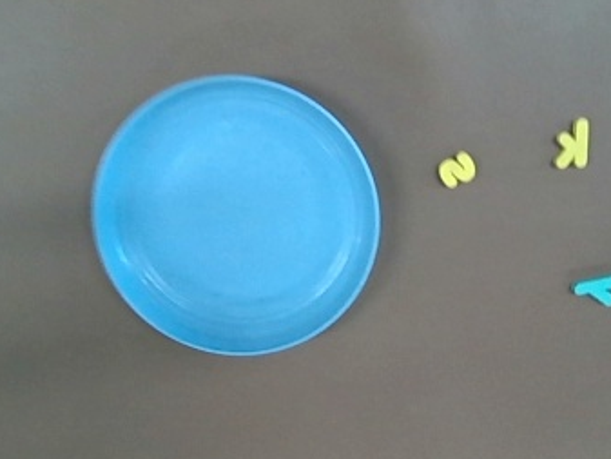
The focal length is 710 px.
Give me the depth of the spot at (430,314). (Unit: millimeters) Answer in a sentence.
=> From the lens, the spot at (430,314) is about 524 mm away.
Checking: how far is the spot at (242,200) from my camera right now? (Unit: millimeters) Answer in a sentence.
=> Looking through the camera, the spot at (242,200) is about 504 mm away.
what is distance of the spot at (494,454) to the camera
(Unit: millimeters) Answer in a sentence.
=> From the viewpoint of this photo, the spot at (494,454) is 547 mm away.
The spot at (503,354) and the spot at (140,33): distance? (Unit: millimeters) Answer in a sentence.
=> The vector from the spot at (503,354) to the spot at (140,33) has a length of 352 mm.
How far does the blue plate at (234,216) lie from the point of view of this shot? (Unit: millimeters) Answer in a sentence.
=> From the lens, the blue plate at (234,216) is about 507 mm away.
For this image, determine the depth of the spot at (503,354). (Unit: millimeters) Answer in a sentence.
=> The camera is separated from the spot at (503,354) by 529 mm.
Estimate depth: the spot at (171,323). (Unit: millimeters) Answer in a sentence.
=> Looking through the camera, the spot at (171,323) is about 518 mm away.
